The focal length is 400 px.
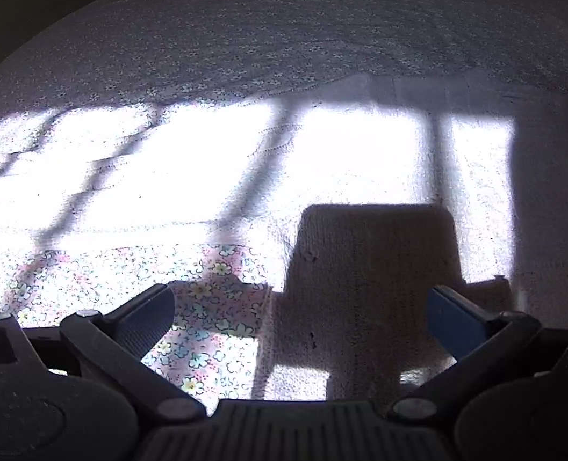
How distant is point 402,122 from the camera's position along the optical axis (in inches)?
11.63

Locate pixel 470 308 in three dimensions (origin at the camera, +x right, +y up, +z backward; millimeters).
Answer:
(55, -24, -109)

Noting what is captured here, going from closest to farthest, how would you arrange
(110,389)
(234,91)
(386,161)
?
(110,389) < (386,161) < (234,91)

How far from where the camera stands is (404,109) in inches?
12.16

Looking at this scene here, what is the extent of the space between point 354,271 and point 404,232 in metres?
0.040

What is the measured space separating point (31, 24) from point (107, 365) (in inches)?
81.04

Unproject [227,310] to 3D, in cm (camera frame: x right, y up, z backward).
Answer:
(-2.9, -4.1, -20.0)

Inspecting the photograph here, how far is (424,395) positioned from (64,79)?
513mm

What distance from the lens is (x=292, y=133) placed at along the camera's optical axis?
0.969ft

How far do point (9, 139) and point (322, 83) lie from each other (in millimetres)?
325

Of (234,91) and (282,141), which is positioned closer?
(282,141)

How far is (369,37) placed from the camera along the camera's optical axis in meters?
0.429

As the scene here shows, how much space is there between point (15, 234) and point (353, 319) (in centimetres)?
23.8

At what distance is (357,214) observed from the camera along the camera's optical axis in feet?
0.771

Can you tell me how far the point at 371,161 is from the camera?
0.872 ft

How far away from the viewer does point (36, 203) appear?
268mm

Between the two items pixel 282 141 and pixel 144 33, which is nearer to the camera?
pixel 282 141

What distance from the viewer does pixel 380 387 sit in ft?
0.547

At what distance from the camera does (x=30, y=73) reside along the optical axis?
458 mm

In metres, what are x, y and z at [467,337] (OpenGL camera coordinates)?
(0.053, -0.032, -0.107)

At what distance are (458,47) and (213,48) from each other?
0.292 meters

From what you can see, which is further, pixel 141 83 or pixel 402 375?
pixel 141 83

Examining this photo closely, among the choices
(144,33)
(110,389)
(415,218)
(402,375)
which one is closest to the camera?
(110,389)
